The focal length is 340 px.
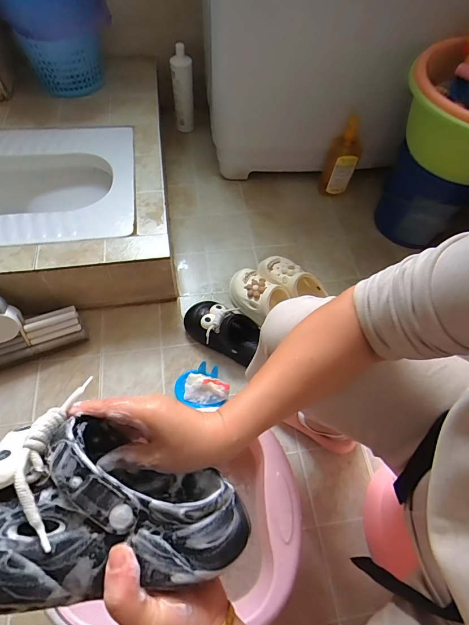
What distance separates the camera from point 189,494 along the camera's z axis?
0.317 meters

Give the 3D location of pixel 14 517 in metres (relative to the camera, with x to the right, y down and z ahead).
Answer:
(-0.152, 0.142, 0.238)

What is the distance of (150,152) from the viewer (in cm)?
98.8

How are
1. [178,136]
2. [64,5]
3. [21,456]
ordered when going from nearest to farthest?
[21,456] < [64,5] < [178,136]

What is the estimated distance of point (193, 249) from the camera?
105.2cm

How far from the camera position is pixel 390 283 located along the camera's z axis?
12.67 inches

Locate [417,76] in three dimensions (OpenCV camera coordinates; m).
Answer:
(0.405, -0.522, 0.762)

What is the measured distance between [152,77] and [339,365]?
4.378 feet

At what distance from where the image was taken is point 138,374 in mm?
860

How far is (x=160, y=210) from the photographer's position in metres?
0.879

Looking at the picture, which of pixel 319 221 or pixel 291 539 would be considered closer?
pixel 291 539

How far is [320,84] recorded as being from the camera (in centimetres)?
73.1

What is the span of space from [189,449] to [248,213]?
36.45 inches

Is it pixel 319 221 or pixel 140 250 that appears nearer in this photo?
pixel 140 250

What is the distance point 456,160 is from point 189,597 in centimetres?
107.0

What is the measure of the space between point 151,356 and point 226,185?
63.3 cm

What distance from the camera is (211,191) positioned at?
113.4 cm

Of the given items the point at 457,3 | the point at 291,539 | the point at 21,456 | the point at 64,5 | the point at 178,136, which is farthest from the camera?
the point at 178,136

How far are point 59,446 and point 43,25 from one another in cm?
119.1

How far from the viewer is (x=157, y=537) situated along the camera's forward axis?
0.252 metres

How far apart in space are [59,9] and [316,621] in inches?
60.42

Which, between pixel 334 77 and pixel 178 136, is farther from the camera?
pixel 178 136

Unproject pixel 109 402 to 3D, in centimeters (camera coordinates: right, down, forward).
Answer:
(-10.9, 7.9, 30.0)
